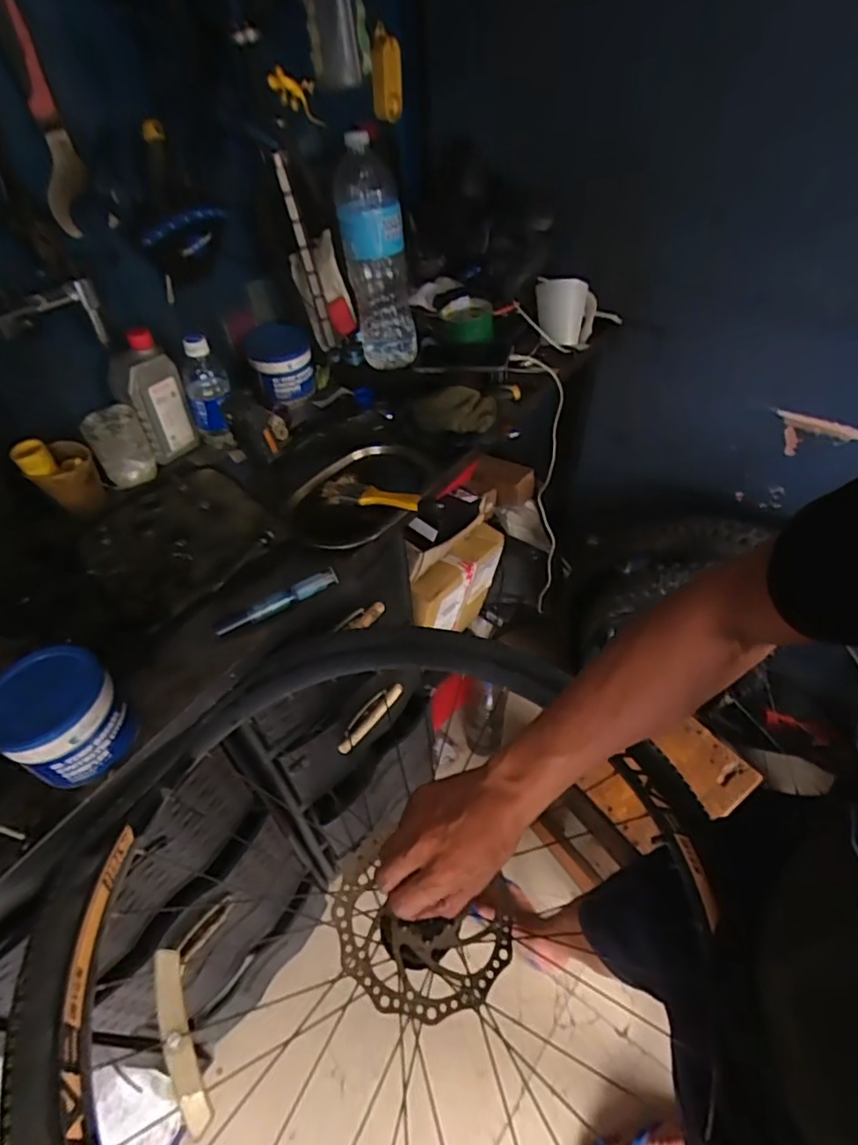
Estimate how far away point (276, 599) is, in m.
0.652
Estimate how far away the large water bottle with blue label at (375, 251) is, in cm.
88.2
